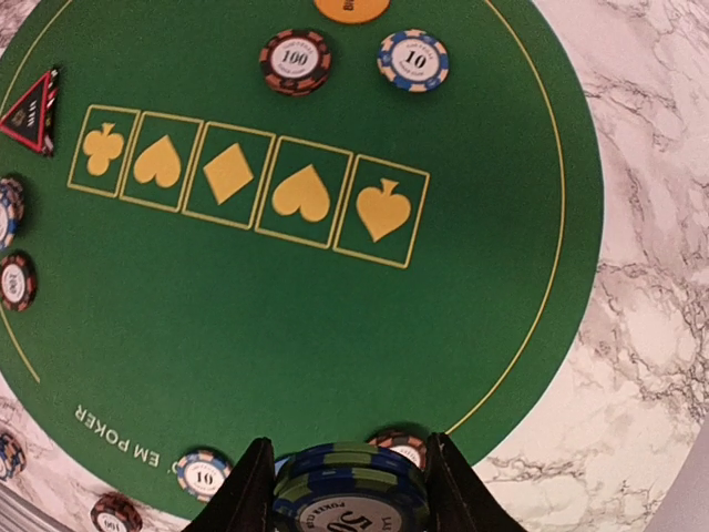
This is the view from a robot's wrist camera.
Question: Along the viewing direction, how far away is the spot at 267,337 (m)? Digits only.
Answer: 0.214

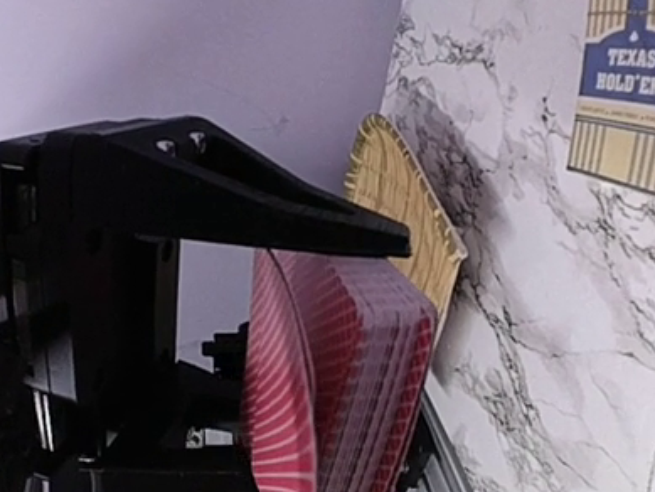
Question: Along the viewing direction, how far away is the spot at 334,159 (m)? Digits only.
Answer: 0.608

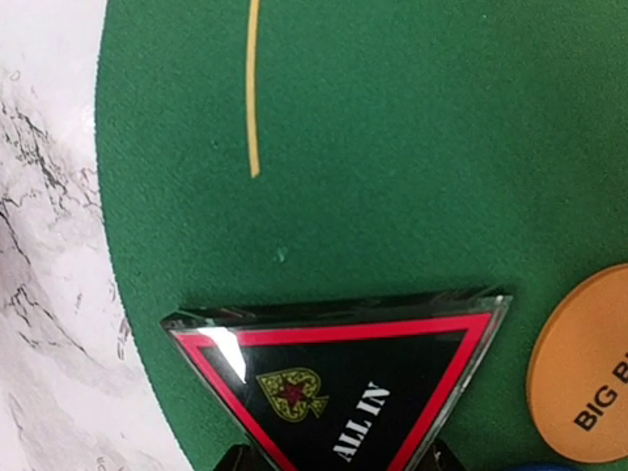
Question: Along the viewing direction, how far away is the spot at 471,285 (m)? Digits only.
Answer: 0.087

